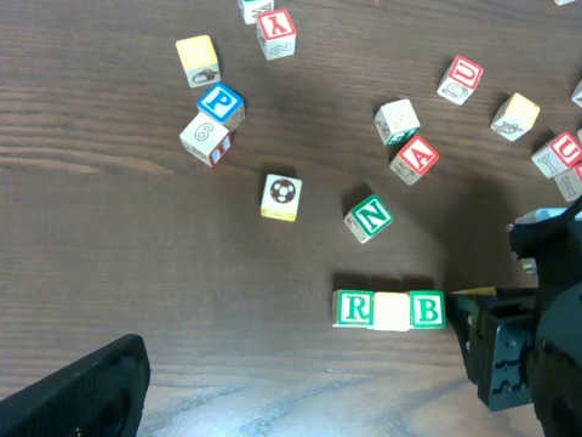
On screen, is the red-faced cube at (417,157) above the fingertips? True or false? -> true
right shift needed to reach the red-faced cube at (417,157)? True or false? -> true
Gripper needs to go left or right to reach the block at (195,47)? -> left
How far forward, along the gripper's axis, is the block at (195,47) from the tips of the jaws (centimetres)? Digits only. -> 30.7
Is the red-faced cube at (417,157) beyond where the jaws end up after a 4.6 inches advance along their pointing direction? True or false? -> true
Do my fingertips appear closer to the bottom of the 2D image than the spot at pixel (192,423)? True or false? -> false
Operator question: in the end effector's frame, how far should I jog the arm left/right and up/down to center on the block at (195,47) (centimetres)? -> 12.3 left, then 5.6 up
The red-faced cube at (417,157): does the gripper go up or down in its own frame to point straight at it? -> down
